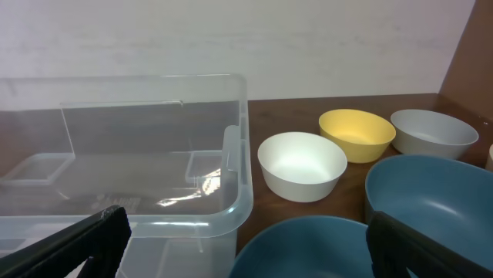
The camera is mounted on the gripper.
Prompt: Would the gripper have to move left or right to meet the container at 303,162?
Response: right

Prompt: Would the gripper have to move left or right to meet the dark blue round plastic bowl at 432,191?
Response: right

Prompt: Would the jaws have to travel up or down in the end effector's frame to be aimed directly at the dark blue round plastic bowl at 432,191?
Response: down

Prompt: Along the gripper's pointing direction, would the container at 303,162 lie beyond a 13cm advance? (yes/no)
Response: yes

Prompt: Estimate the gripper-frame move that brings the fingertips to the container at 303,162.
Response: 0.092m to the right, 0.126m down, 0.270m forward

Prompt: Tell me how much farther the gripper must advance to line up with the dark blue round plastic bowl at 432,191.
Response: about 0.199m

